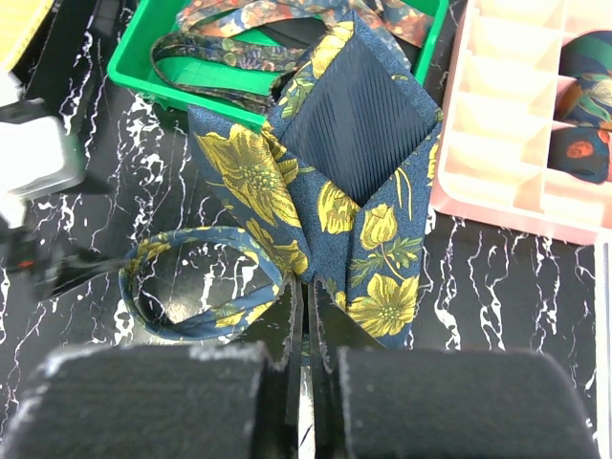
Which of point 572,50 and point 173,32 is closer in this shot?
point 572,50

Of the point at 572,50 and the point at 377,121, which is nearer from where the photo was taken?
the point at 377,121

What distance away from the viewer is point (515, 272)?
1.499ft

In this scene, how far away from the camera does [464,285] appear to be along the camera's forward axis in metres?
0.455

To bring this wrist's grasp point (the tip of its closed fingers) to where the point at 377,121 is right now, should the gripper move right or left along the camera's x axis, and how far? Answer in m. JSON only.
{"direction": "right", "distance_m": 0.025}

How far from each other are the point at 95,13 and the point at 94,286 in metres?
0.400

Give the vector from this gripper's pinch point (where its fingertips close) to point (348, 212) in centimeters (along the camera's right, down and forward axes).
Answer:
(1.5, -2.7, -1.7)

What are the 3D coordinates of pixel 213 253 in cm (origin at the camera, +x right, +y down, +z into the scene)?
(-12.0, 2.5, 46.9)

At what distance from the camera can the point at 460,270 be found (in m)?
0.459

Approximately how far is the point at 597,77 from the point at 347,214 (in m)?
0.449

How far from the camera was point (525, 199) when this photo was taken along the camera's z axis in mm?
434

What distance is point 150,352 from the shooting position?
0.112ft

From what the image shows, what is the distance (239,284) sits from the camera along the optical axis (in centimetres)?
46.0

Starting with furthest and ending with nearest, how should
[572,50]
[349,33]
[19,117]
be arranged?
[572,50] → [19,117] → [349,33]

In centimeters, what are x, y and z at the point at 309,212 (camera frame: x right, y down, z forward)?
(0.0, -0.7, 12.9)

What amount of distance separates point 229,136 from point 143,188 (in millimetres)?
419

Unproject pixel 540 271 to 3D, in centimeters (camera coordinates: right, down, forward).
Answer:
(28.4, 4.6, 45.6)

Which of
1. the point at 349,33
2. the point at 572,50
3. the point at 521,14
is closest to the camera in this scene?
the point at 349,33

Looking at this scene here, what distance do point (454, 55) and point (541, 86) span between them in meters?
0.111

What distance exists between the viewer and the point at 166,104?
19.78 inches

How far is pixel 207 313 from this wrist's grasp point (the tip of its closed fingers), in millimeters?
335

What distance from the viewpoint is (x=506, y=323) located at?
1.459 ft

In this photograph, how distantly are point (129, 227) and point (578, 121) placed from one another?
1.809 feet

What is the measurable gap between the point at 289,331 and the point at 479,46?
52.6 centimetres

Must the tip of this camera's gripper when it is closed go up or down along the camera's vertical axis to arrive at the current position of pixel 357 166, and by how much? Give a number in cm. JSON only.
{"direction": "up", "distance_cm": 4.3}

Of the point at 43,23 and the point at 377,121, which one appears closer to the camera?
the point at 377,121

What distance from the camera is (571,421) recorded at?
0.030 m
